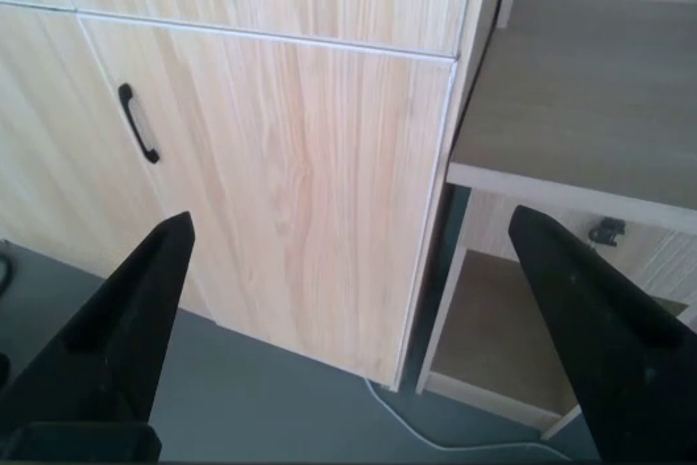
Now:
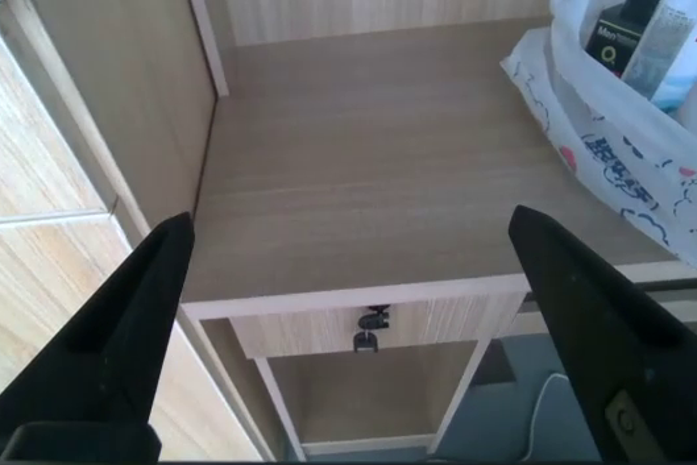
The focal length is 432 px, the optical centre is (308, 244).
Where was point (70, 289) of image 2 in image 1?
[376, 123]
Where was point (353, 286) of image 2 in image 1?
[606, 190]
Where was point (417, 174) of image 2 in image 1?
[688, 125]
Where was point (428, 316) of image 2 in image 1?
[653, 253]
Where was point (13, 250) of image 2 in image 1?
[364, 75]
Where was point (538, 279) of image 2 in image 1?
on the gripper
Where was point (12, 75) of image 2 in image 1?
out of view
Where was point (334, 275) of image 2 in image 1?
[588, 178]
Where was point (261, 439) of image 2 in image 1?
[409, 343]
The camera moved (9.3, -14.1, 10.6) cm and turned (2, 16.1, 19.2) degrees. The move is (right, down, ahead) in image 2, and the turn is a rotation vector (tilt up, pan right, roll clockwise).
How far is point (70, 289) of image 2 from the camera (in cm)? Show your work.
In image 1: (376, 123)
Lens distortion: small
Corrected for the turn = (376, 123) rotated by (-2, -16.1, -19.2) degrees = (215, 143)
Shift in y = 143 - 289 = -146 px
Pixels from centre = 143 - 244 = -101 px
Depth = (focal length · move down - pixels from centre · move ahead) / shift = (432 · (-14.1) - (-101) · 10.6) / (-146) = (-6091.2 - (-1070.6)) / (-146) = -5020.6 / (-146) = 34.4 cm
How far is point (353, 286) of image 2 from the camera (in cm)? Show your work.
In image 1: (606, 190)
Lens distortion: small
Corrected for the turn = (606, 190) rotated by (-2, -16.1, -19.2) degrees = (427, 147)
Shift in y = 147 - 286 = -139 px
Pixels from centre = 147 - 244 = -97 px
Depth = (focal length · move down - pixels from centre · move ahead) / shift = (432 · (-14.1) - (-97) · 10.6) / (-139) = (-6091.2 - (-1028.2)) / (-139) = -5063 / (-139) = 36.4 cm
